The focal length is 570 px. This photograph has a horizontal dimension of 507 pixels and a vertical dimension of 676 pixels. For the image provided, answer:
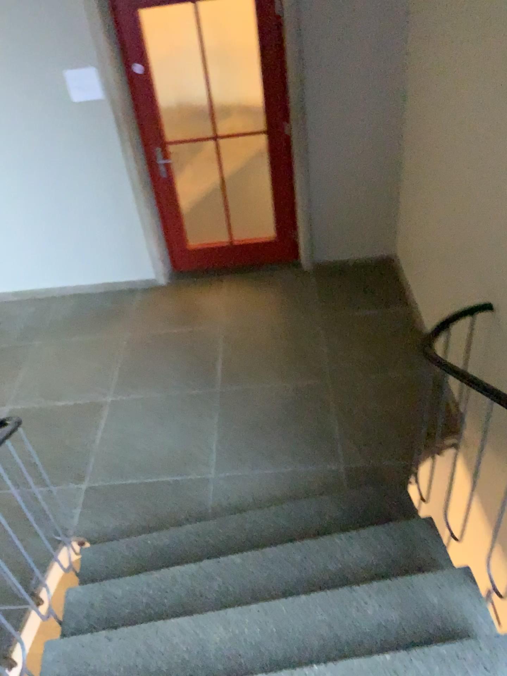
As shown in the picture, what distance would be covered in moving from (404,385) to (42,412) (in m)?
2.32

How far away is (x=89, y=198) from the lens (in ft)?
14.0

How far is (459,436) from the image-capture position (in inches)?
116

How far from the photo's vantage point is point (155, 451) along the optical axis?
3340mm

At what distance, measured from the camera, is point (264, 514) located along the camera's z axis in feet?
9.21

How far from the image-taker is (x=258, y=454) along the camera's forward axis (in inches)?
128

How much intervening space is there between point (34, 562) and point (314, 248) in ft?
9.60

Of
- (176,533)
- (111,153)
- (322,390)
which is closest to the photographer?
(176,533)

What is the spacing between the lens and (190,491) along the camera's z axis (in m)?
3.08

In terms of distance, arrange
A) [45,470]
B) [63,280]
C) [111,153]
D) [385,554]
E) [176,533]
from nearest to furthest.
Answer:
[385,554]
[176,533]
[45,470]
[111,153]
[63,280]

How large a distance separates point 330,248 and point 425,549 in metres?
2.69

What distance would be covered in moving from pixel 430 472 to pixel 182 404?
1608mm

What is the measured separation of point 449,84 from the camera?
2908 mm

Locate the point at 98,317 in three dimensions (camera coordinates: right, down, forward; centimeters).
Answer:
(-122, -11, 448)

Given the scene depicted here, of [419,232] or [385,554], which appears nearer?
[385,554]

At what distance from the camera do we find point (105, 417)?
360cm

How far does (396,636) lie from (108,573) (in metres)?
1.30

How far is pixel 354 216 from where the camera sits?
4363mm

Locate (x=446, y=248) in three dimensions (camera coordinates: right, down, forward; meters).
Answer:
(1.10, -0.47, 3.22)

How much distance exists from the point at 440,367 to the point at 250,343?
1772mm

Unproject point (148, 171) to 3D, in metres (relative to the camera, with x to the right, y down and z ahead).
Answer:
(-0.79, -1.20, 4.27)

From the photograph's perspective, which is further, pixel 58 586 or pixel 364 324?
pixel 364 324
